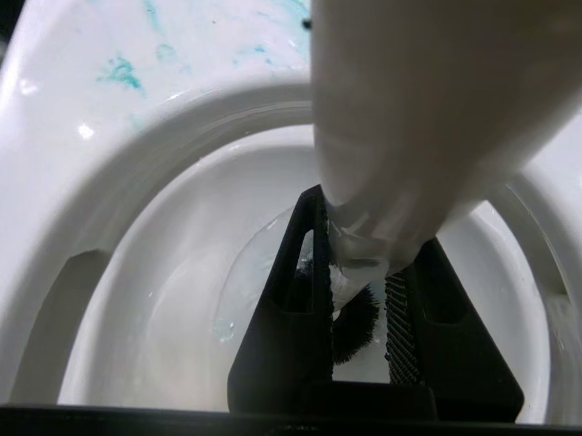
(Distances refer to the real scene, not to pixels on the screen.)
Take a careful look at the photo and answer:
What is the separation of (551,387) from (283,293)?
20.0cm

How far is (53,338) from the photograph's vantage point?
0.233 meters

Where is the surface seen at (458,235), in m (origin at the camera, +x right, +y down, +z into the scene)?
(0.111, 0.011, 0.251)

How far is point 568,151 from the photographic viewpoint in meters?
0.159

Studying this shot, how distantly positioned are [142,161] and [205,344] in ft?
0.583

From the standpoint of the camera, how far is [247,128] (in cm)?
23.1

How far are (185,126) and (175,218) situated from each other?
0.287 feet

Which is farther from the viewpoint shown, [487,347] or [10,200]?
[10,200]

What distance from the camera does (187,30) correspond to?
18.7cm

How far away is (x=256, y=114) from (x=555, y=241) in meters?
0.165

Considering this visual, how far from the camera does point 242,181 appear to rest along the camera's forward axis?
10.89 inches

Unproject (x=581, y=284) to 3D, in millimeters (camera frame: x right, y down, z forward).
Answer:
(133, 31, 169)

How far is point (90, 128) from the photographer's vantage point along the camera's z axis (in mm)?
193

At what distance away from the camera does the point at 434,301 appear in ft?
0.284

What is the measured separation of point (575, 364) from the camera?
18.4 centimetres

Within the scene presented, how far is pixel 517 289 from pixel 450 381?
7.52 inches

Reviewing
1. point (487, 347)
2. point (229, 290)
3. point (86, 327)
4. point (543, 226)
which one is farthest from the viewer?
point (229, 290)

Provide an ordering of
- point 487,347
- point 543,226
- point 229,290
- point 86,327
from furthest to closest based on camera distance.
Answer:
point 229,290 → point 86,327 → point 543,226 → point 487,347

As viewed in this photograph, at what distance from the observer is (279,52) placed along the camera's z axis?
7.11 inches

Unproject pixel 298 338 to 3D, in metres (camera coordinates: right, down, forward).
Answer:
(0.002, 0.024, 0.079)

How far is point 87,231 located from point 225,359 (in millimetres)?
167

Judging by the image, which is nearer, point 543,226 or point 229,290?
point 543,226

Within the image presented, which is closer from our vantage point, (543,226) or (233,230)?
(543,226)
